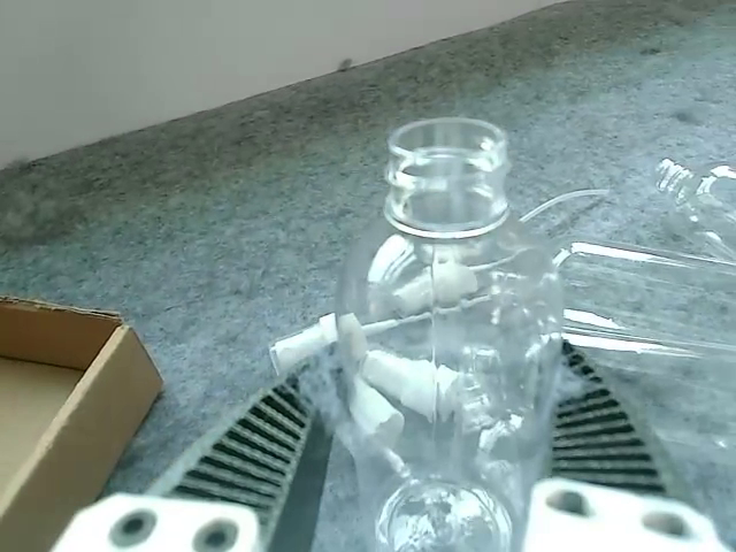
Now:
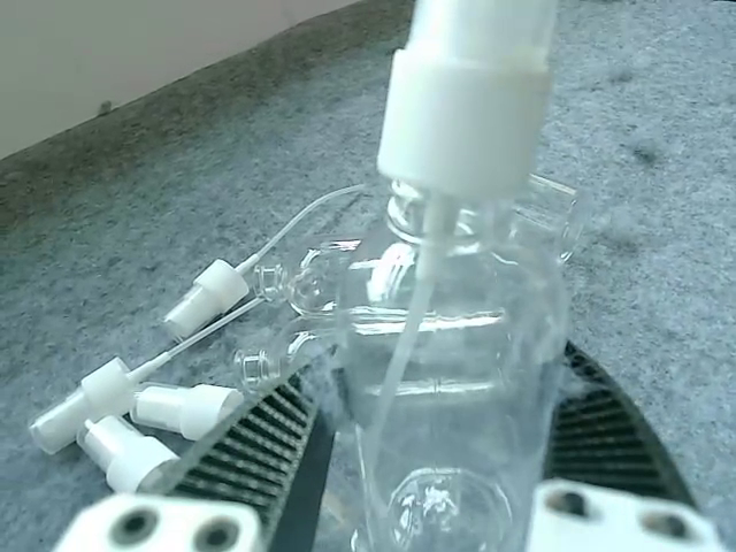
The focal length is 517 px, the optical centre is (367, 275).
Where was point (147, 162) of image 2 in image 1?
[381, 124]
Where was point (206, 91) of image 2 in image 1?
[443, 63]
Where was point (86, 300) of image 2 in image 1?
[317, 244]
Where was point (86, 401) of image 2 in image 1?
[322, 340]
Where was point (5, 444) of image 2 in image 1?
[238, 356]
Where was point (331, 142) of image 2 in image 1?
[572, 137]
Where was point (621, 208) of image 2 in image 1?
out of view
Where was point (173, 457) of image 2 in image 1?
[397, 417]
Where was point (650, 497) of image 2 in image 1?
on the gripper
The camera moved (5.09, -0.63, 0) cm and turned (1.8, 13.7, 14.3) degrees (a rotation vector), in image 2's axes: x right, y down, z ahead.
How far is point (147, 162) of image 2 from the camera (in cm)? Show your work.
Match in image 1: (381, 124)
Lens distortion: small
With the camera's turn undone = (381, 124) rotated by (-1.8, -13.7, -14.3) degrees = (220, 154)
Disparity in x = 220 - 147 = 73 px
Pixels from centre = 220 - 367 = -147 px
Depth = (focal length * move right - pixels from centre * move ahead) / disparity = (517 * 5.09 - (-147) * 0) / 73 = (2631.53 - 0) / 73 = 2631.53 / 73 = 36.0 cm
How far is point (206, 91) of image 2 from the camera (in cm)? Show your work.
Match in image 1: (443, 63)
Lens distortion: small
With the camera's turn undone = (443, 63) rotated by (-1.8, -13.7, -14.3) degrees = (267, 84)
Disparity in x = 267 - 206 = 61 px
Pixels from centre = 267 - 367 = -100 px
Depth = (focal length * move right - pixels from centre * move ahead) / disparity = (517 * 5.09 - (-100) * 0) / 61 = (2631.53 - 0) / 61 = 2631.53 / 61 = 43.1 cm
